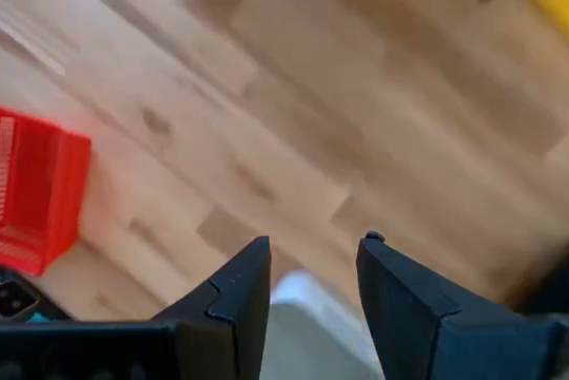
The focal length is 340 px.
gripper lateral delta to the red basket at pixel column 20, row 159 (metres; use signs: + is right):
-0.295
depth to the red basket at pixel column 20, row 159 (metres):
0.363
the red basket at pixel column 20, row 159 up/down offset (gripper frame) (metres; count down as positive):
0.040
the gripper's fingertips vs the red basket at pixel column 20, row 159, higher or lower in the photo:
lower
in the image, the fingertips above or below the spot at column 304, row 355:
above
